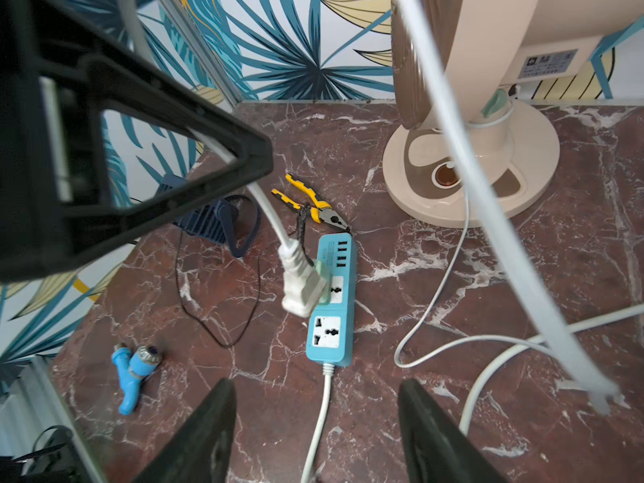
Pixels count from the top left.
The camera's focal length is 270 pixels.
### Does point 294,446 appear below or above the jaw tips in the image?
In the image, point 294,446 is below the jaw tips.

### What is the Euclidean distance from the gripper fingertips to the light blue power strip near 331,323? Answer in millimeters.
It measures 241 millimeters.

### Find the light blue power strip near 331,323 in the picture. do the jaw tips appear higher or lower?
The jaw tips are lower in the picture.

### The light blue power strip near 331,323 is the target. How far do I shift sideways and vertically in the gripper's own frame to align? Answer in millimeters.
Go 18 millimeters right and 147 millimeters down.

